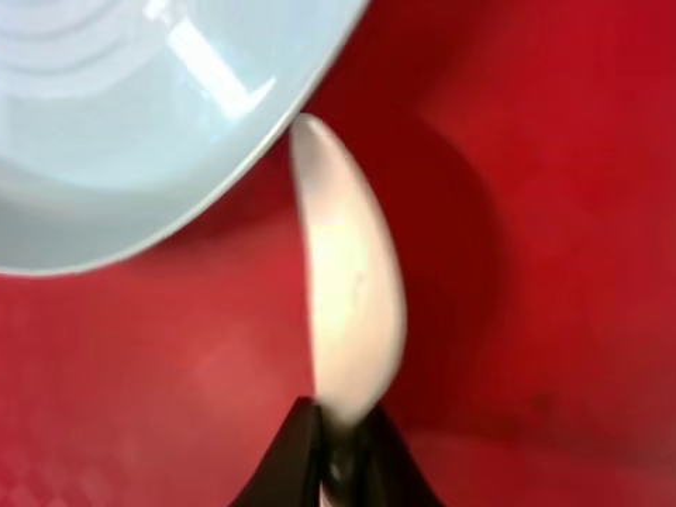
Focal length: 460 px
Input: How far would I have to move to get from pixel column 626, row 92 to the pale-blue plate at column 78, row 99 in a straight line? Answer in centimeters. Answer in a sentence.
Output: The actual distance between pixel column 626, row 92 and the pale-blue plate at column 78, row 99 is close to 11.2 centimetres.
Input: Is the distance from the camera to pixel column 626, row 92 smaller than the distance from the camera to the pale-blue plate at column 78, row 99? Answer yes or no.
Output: Yes
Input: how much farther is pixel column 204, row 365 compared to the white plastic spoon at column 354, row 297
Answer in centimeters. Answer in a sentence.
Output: The extra depth of pixel column 204, row 365 over the white plastic spoon at column 354, row 297 is 2.5 centimetres.
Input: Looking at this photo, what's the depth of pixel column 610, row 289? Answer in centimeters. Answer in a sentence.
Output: The camera sees pixel column 610, row 289 at a depth of 8.0 centimetres.
